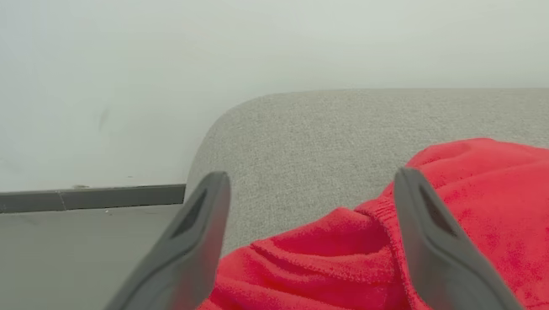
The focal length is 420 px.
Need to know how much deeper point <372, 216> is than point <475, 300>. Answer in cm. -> 13.2 centimetres
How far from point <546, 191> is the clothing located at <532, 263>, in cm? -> 4.3 centimetres
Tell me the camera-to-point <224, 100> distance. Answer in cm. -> 70.2 centimetres
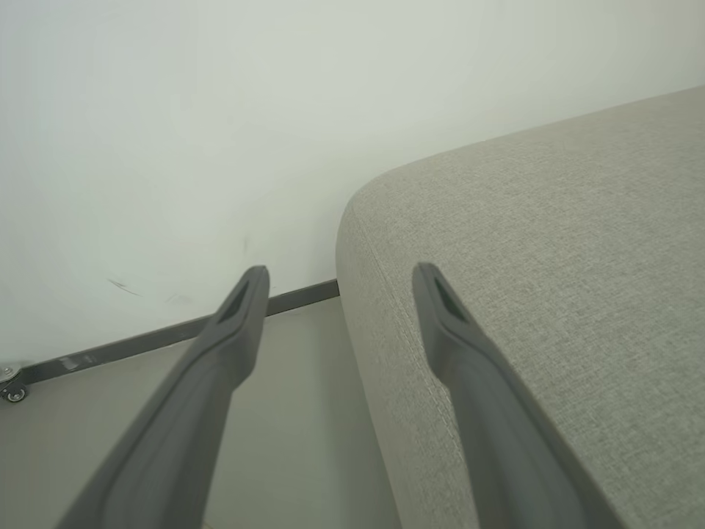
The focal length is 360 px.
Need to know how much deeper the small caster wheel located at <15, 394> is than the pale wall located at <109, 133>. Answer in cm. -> 16.7 centimetres
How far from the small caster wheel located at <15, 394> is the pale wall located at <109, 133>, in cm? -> 63.1 centimetres
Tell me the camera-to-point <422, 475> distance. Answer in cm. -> 21.6 centimetres
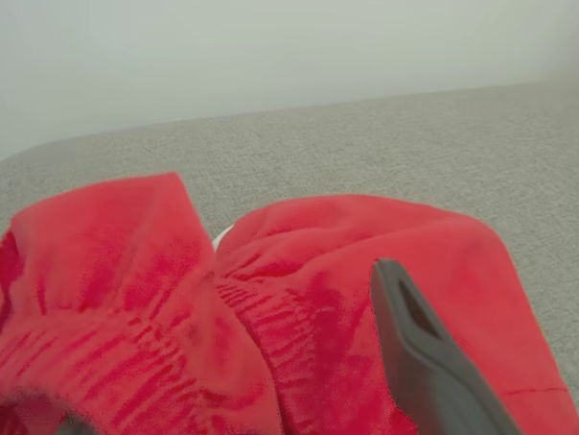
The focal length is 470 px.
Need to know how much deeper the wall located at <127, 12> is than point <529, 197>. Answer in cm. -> 21.2 centimetres
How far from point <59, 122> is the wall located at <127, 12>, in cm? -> 15.2 centimetres
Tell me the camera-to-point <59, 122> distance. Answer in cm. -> 56.6 centimetres
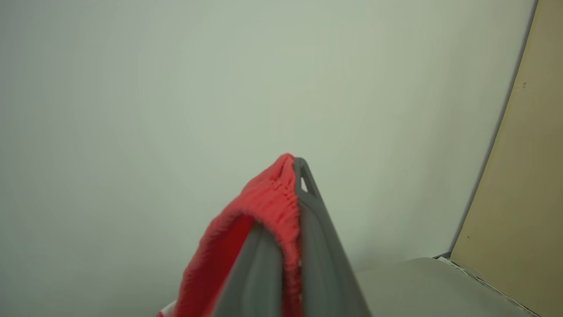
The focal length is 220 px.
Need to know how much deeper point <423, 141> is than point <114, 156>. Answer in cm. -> 44.3 centimetres
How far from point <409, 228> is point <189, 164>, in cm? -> 93.9 centimetres
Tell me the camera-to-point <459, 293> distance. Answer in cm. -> 63.0 centimetres
